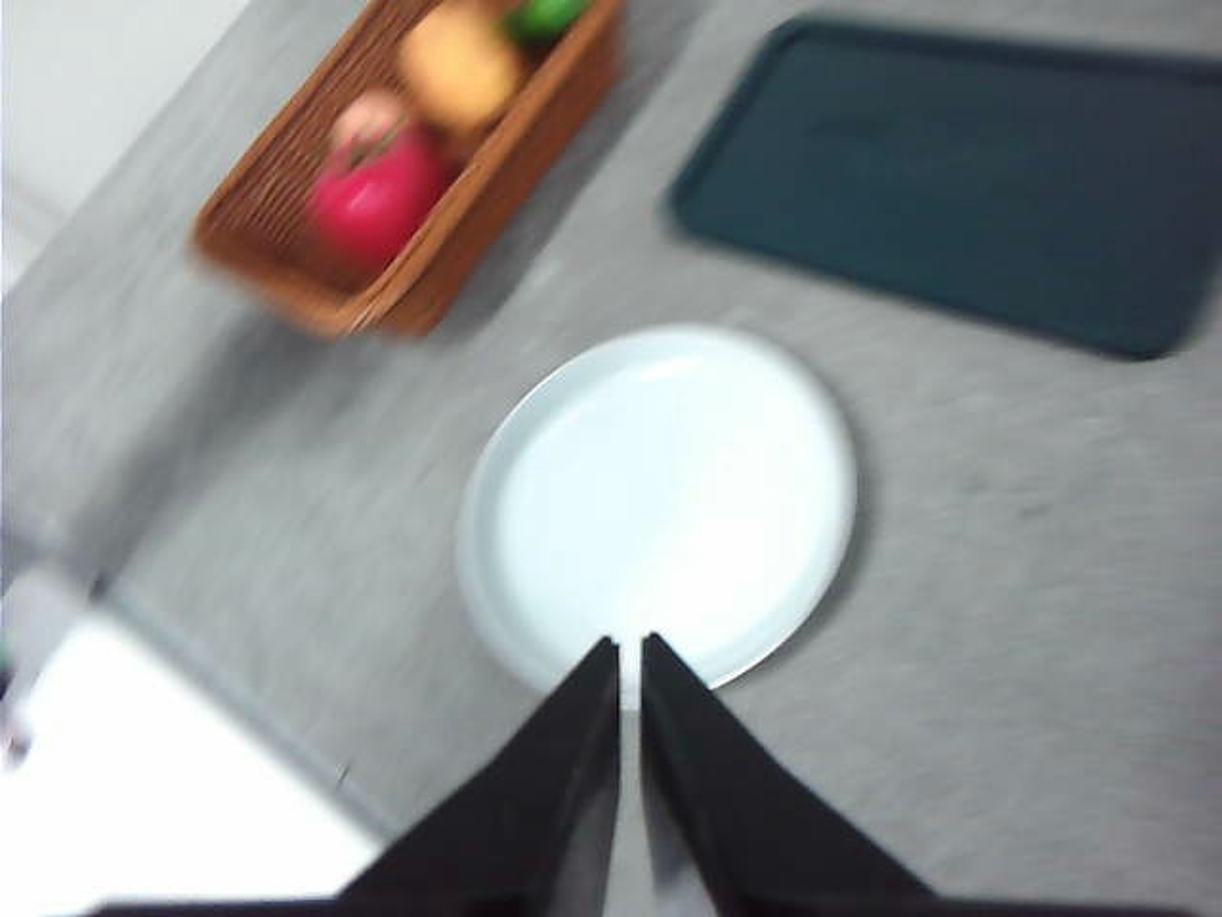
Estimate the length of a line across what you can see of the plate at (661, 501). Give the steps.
True size ≈ 19.1 cm
Opposite edges: (461, 514), (856, 501)
Size in the image = √((856 - 461)² + (514 - 501)²) = 395 px
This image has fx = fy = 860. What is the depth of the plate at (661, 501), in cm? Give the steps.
Depth = focal length · true size / size in the image = 860 · 19.1 / 395 = 41.6 cm
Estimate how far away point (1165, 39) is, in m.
0.419
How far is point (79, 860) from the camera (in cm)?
44.2
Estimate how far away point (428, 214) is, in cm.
51.2
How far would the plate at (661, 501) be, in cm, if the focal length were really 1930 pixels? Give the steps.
Depth = focal length · true size / size in the image = 1930 · 19.1 / 395 = 93.3 cm
